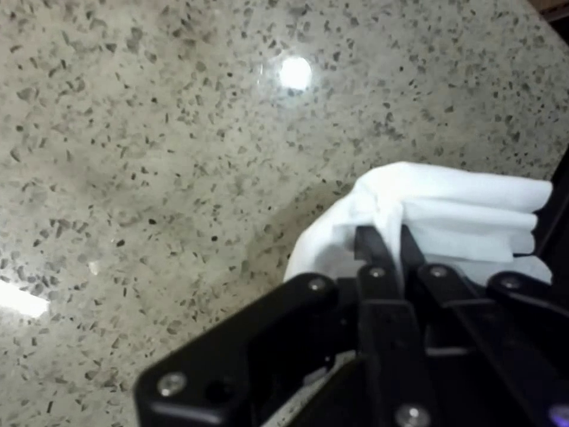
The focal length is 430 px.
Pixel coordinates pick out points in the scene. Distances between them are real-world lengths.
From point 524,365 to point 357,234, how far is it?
0.09m

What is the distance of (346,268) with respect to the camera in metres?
0.16

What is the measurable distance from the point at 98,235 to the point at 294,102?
0.10 meters

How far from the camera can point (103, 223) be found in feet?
0.58

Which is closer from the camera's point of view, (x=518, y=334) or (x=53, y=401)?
(x=518, y=334)

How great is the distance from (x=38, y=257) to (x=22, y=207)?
0.02 m

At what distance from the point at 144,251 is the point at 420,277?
0.363ft

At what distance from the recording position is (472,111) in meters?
0.22

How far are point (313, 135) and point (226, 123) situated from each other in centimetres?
4.0

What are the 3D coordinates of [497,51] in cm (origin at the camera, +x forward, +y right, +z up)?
(22.4, 11.3, 8.5)

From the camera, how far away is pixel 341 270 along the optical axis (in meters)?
0.16

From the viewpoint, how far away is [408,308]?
0.10 meters

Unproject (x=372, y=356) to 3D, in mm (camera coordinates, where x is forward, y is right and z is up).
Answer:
(85, 17, -28)

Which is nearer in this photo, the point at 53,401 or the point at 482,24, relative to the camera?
the point at 53,401

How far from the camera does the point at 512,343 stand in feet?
0.29

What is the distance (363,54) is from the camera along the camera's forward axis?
20.1 cm

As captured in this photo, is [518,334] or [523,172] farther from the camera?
[523,172]

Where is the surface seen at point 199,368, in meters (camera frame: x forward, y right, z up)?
(0.090, -0.017, -0.032)

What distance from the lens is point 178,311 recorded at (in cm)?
18.8

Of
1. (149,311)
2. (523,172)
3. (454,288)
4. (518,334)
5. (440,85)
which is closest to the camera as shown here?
(518,334)

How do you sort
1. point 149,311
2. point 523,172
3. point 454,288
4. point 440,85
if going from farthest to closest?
point 523,172 → point 440,85 → point 149,311 → point 454,288

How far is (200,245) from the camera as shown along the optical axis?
0.19 meters

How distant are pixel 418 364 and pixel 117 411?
55mm
